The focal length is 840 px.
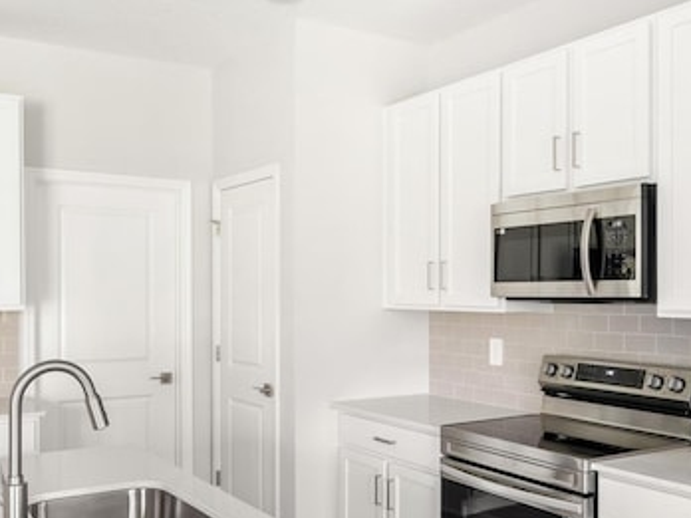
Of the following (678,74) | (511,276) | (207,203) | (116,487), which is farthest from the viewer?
(207,203)

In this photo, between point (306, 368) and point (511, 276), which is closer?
point (511, 276)

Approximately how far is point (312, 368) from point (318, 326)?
0.20m

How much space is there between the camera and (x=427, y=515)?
333 centimetres

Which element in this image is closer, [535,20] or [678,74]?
[678,74]

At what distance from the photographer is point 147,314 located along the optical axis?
15.0ft

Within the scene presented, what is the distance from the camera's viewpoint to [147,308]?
15.0 ft

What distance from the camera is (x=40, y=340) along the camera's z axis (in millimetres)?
4247

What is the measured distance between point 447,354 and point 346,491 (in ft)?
2.80

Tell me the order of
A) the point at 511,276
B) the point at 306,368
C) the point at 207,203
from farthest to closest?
the point at 207,203 > the point at 306,368 > the point at 511,276

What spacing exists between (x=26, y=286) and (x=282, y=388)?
54.0 inches

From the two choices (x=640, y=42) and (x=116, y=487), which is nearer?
(x=116, y=487)

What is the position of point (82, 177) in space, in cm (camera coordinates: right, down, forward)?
(-137, -42, 440)

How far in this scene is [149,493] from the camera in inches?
87.7

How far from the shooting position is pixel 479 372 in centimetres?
394

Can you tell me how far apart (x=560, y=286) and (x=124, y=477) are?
1647 millimetres

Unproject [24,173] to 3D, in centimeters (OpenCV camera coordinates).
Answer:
(-161, -42, 423)

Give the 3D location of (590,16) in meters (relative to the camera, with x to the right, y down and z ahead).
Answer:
(1.00, -0.98, 3.46)

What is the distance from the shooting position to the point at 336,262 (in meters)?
3.98

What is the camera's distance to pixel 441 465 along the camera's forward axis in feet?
10.5

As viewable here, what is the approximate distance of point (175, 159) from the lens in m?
4.67

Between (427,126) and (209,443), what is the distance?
85.8 inches

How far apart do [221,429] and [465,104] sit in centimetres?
222
